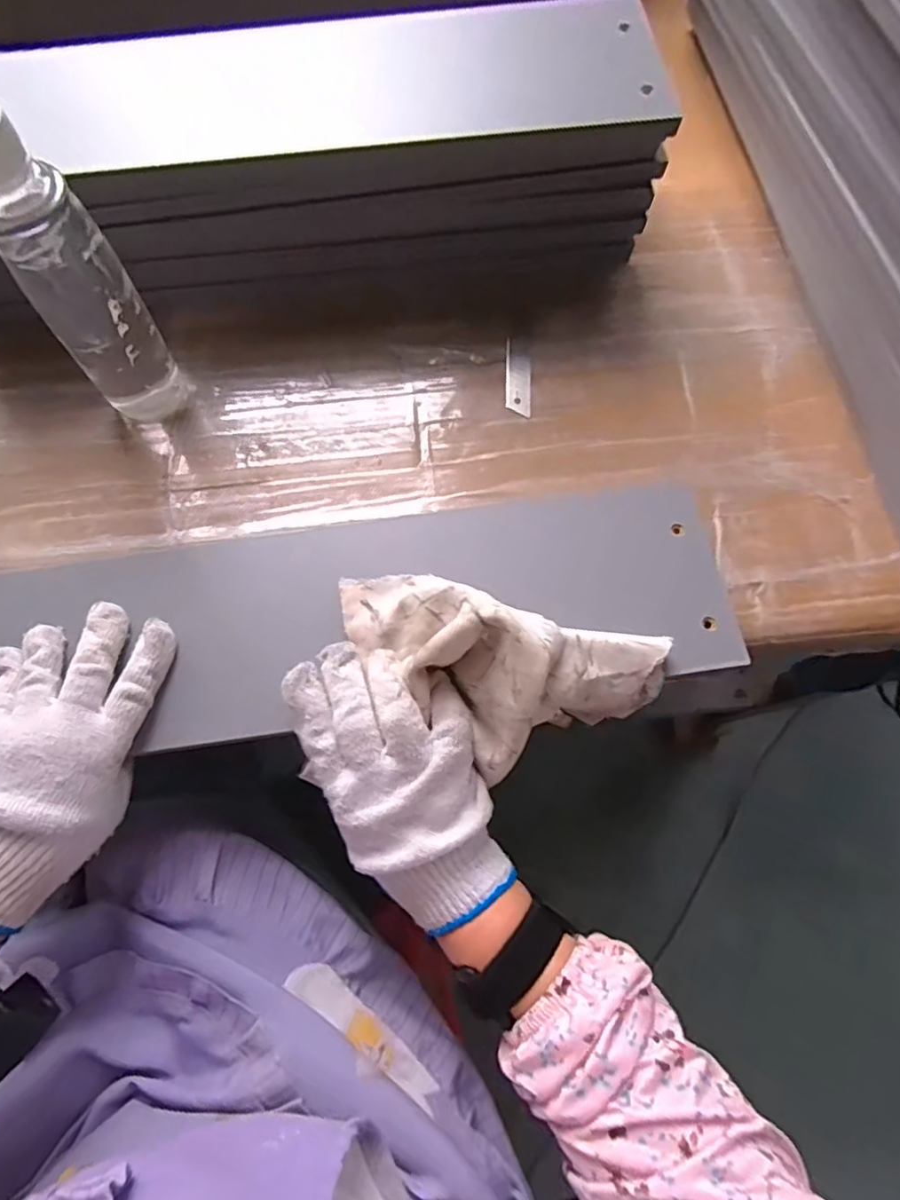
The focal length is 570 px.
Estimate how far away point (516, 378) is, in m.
0.425
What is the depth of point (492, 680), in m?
0.287
